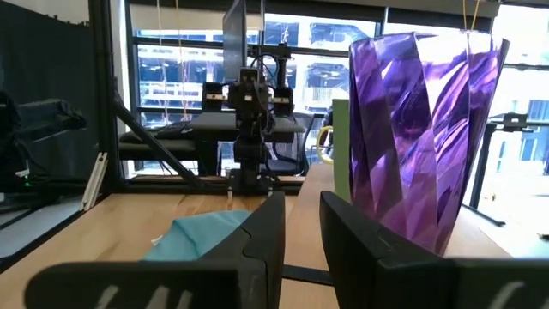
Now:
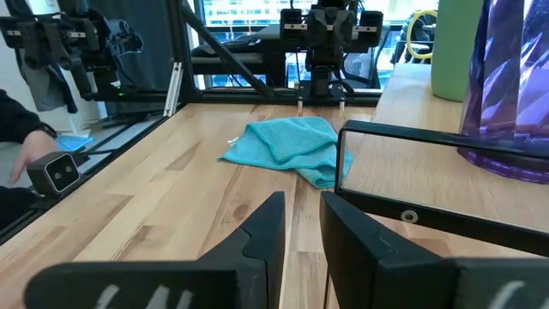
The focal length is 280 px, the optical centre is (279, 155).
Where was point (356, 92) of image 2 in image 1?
[283, 181]
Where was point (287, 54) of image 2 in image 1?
[219, 143]
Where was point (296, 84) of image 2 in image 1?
[227, 172]
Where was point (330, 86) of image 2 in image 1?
[259, 176]
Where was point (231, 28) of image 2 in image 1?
[166, 110]
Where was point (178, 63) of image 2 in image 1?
[103, 154]
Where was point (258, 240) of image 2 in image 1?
on the gripper
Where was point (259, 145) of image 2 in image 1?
[185, 243]
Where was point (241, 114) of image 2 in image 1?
[168, 206]
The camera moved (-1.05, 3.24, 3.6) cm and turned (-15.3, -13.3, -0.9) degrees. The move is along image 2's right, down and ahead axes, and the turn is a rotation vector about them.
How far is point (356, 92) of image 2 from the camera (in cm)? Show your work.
In image 1: (283, 181)
Lens distortion: small
Corrected for the turn = (283, 181) rotated by (15.3, 13.3, 0.9) degrees = (350, 106)
Disparity in y = 106 - 92 = 14 px
Pixels from centre = 106 - 155 = -49 px
Depth = (focal length × move down - pixels from centre × move ahead) / disparity = (280 × 3.24 - (-49) × 3.6) / 14 = (907.2 - (-176.4)) / 14 = 1083.6 / 14 = 77.4 cm
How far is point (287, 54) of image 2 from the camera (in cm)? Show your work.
In image 1: (219, 143)
Lens distortion: small
Corrected for the turn = (219, 143) rotated by (15.3, 13.3, 0.9) degrees = (285, 66)
Disparity in y = 66 - 54 = 12 px
Pixels from centre = 66 - 155 = -89 px
Depth = (focal length × move down - pixels from centre × move ahead) / disparity = (280 × 3.24 - (-89) × 3.6) / 12 = (907.2 - (-320.4)) / 12 = 1227.6 / 12 = 102.3 cm
